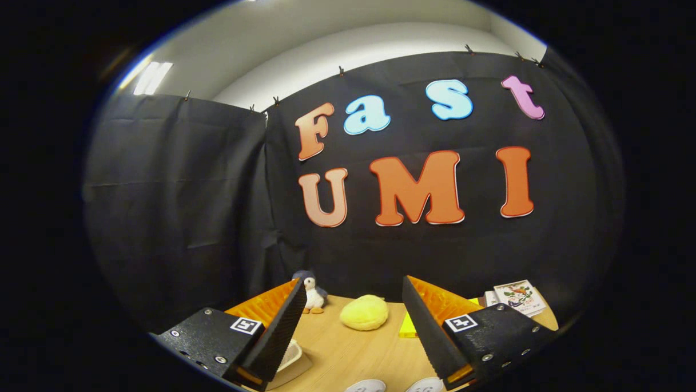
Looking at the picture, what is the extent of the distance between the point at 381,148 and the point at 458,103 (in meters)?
0.428

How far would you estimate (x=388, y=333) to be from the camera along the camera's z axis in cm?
43.0

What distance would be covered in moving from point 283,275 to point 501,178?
1.274 m

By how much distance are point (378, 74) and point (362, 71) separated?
0.115m

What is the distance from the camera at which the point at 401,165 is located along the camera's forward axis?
74.6 centimetres

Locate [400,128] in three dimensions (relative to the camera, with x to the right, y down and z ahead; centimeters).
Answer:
(22.3, -33.8, 74.5)

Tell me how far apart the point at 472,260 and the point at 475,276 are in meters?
0.090

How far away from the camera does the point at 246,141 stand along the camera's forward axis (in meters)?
1.082

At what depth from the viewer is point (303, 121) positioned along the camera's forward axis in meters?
1.039

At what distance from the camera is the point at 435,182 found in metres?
0.677

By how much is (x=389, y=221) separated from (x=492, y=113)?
711mm

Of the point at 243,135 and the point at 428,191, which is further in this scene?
the point at 243,135

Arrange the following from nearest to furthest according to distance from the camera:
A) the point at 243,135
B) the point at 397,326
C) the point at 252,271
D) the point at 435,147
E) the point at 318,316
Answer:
1. the point at 397,326
2. the point at 318,316
3. the point at 435,147
4. the point at 252,271
5. the point at 243,135

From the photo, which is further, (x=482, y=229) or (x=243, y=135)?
(x=243, y=135)

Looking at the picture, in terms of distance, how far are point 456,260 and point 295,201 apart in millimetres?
902

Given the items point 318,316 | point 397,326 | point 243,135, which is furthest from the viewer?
point 243,135

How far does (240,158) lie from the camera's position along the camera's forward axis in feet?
3.356

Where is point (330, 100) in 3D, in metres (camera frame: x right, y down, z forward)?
(-0.104, -0.627, 0.943)

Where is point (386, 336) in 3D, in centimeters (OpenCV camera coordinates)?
(11.7, 50.2, 41.9)

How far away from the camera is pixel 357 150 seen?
2.797ft

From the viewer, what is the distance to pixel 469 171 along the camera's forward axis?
0.607m

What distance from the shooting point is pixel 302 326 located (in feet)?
1.636

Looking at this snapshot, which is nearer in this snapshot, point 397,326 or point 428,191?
point 397,326
